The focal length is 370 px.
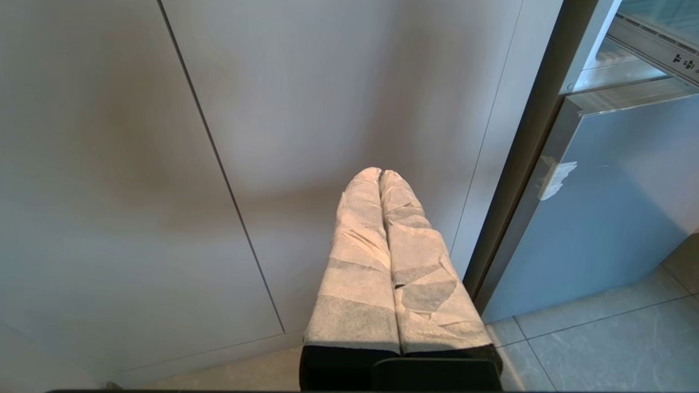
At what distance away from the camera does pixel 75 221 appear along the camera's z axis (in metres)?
0.549

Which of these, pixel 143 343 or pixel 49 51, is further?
pixel 143 343

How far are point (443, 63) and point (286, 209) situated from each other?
1.153 feet

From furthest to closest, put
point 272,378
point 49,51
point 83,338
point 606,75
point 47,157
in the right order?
1. point 272,378
2. point 83,338
3. point 606,75
4. point 47,157
5. point 49,51

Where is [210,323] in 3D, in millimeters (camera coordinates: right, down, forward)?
(-336, 305, 872)

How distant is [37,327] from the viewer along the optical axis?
0.705 m

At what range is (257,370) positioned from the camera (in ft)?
3.462

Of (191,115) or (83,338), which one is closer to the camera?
(191,115)

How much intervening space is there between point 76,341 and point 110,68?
66.5 centimetres

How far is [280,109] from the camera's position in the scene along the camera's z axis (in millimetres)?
509

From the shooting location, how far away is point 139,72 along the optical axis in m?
0.423

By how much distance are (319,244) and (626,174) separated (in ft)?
2.024

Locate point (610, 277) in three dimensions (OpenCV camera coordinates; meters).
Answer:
(0.778, 0.244, 1.097)

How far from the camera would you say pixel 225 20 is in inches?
16.16

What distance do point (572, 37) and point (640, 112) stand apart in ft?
0.574

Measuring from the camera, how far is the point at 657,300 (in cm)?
117.3

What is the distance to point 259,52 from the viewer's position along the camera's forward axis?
0.447m

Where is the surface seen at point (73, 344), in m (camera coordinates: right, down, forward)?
(-0.602, 0.323, 0.783)

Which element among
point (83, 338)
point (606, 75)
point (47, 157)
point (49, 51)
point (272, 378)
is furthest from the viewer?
point (272, 378)

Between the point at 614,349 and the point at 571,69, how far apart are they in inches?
36.53

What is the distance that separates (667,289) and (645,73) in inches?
36.72

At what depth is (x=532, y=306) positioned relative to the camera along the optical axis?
1109mm
